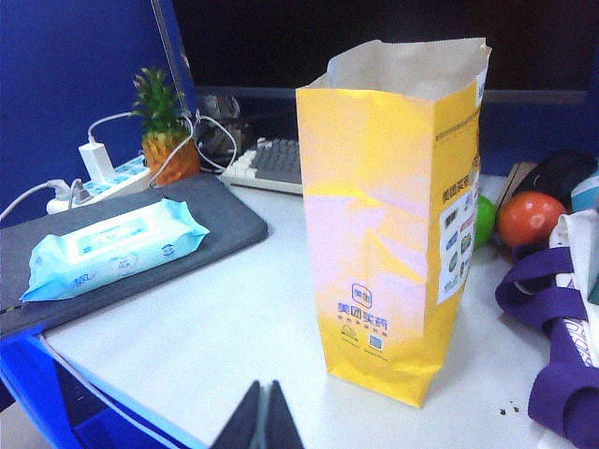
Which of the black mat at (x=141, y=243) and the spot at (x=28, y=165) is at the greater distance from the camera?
the spot at (x=28, y=165)

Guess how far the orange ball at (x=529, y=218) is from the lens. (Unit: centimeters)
49.9 centimeters

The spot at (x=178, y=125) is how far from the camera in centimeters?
80.2 centimeters

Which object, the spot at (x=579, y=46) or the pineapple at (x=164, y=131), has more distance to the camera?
the pineapple at (x=164, y=131)

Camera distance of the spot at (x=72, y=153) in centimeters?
83.6 centimeters

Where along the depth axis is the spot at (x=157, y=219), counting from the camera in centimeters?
61.1 centimeters

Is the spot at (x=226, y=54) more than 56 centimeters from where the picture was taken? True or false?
true

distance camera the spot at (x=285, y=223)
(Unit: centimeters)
68.8 centimeters

